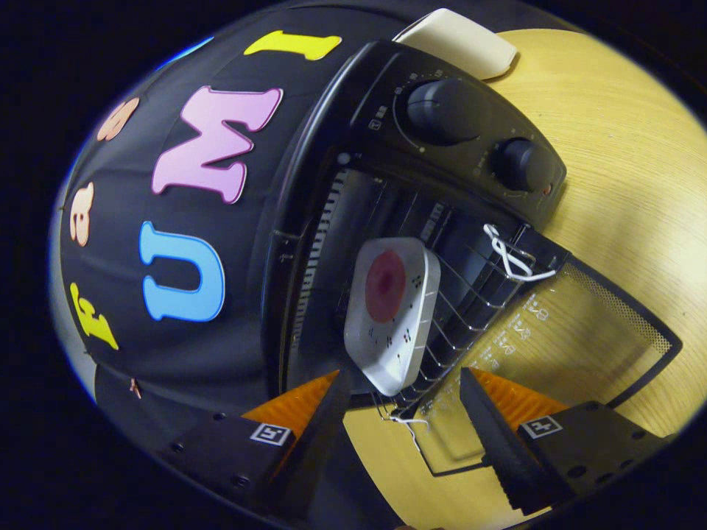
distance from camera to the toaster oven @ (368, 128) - 8.9 centimeters
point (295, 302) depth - 12.9 centimeters
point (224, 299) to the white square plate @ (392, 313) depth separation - 46.0 centimeters
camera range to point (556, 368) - 12.3 centimeters
